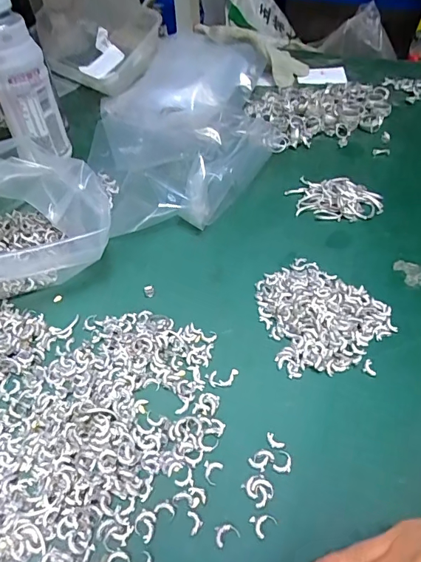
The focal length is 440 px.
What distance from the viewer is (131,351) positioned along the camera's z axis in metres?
0.371

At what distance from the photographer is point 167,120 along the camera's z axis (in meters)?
0.592

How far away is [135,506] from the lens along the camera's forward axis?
0.294 meters

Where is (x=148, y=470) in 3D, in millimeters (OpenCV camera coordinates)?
(-43, 133, 307)

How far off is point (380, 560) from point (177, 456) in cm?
14.0

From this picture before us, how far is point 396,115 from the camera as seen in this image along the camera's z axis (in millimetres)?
599

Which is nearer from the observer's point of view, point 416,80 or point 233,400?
point 233,400

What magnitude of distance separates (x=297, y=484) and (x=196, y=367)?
11.6cm

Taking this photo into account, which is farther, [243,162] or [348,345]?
[243,162]

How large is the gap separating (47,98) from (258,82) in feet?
1.090

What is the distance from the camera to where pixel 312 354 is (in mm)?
357

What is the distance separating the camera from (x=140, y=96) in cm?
65.3

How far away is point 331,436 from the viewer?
31.7cm

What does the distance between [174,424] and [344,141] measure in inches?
16.89

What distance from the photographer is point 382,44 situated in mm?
1549

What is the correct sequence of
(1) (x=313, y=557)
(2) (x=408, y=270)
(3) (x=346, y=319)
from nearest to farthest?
(1) (x=313, y=557), (3) (x=346, y=319), (2) (x=408, y=270)

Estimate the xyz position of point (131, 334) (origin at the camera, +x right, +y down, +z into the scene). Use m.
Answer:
(-0.070, 0.047, 0.384)

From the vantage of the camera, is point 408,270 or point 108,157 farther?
point 108,157

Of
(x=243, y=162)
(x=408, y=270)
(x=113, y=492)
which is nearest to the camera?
(x=113, y=492)

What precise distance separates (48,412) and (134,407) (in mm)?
67

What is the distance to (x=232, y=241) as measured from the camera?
0.460m

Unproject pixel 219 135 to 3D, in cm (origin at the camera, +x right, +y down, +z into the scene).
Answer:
(1.1, -18.0, 54.3)

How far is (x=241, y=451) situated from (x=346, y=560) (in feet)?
0.300
